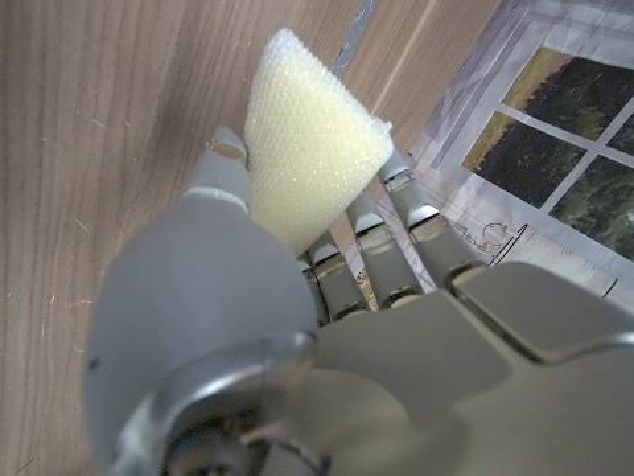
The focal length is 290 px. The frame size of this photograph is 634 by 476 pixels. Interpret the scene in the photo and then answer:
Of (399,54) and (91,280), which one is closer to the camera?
(91,280)

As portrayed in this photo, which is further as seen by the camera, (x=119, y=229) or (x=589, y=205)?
(x=589, y=205)

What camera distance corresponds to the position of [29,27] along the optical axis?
0.421 ft

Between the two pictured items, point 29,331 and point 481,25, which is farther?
point 481,25

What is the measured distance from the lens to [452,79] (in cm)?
48.2

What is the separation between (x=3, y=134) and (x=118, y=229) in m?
0.09

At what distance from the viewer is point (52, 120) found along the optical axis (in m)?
0.15

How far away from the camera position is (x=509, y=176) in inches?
17.06

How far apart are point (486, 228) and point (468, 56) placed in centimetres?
24.8

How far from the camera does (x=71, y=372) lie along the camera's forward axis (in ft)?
0.85

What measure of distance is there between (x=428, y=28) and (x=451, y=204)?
0.23 m

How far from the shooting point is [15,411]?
9.44 inches

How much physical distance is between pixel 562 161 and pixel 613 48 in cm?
13.7

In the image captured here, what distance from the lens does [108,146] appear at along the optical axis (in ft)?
0.59

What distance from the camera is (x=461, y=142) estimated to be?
1.558 ft

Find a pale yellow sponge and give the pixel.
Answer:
(305, 156)

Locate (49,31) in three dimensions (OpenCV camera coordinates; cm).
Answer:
(-12.7, -9.0, 13.4)

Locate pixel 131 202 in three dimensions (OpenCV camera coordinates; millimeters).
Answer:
(-138, -24, 210)
